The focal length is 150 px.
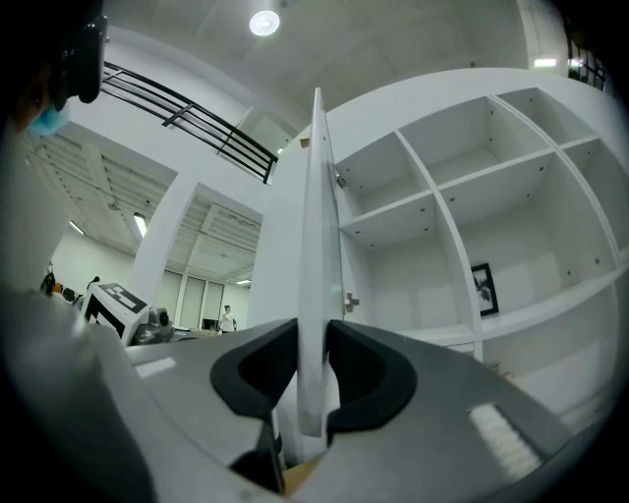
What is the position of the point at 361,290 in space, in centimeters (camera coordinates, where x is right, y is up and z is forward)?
(14.0, -13.0, 43.8)

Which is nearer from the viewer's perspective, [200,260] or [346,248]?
[346,248]

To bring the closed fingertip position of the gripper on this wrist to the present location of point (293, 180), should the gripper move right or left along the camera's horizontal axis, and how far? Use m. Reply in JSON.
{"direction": "left", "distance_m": 0.222}

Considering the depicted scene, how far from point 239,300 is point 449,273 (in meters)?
6.881

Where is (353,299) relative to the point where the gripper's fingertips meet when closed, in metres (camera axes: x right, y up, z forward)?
(0.107, -0.084, 0.273)

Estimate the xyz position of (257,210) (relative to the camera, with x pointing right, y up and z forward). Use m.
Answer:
(-0.648, 0.420, 1.563)

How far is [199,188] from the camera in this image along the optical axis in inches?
45.91

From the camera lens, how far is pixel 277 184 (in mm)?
1699

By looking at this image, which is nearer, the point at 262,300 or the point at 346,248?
the point at 346,248

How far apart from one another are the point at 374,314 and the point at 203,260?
172.34 inches

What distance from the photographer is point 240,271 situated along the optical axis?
4173 mm

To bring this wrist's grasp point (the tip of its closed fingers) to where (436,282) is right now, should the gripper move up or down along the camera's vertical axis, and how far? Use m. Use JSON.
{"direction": "down", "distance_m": 0.056}

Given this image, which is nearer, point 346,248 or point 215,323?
point 346,248

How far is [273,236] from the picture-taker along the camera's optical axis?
1.295 metres

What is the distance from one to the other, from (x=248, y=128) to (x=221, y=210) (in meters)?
2.321

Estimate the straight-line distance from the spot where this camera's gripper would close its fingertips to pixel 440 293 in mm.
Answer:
485

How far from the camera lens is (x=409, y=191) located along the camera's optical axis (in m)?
0.546

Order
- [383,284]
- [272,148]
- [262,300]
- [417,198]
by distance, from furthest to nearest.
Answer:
1. [272,148]
2. [262,300]
3. [383,284]
4. [417,198]

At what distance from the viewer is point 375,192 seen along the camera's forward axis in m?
0.664

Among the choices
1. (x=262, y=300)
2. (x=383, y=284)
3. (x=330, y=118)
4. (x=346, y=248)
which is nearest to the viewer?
(x=346, y=248)

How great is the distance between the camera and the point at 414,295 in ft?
1.401

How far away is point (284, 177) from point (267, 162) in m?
0.806

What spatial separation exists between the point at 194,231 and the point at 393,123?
2.970 meters

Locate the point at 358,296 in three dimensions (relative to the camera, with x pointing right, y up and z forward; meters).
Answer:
(0.123, -0.140, 0.413)

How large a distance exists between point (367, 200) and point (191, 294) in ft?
22.520

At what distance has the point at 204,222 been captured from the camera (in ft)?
6.117

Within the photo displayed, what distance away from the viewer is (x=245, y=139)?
1825 mm
